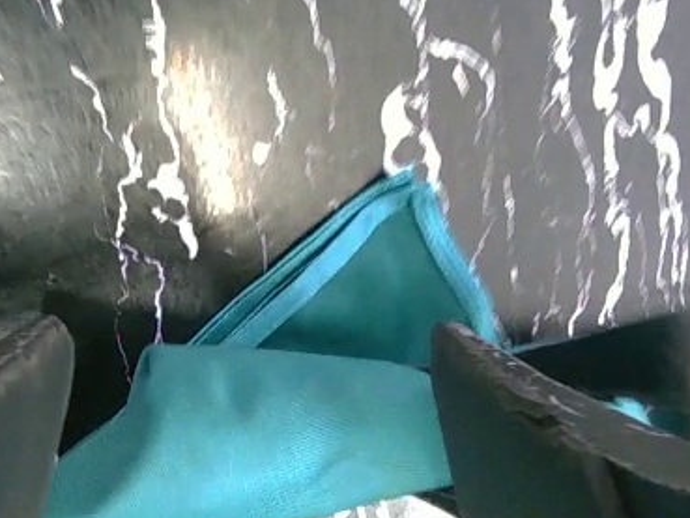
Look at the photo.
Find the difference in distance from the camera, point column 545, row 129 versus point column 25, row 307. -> 13.5 centimeters
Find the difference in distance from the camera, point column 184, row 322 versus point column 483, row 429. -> 7.6 centimeters
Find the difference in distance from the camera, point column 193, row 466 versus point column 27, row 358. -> 5.0 centimeters
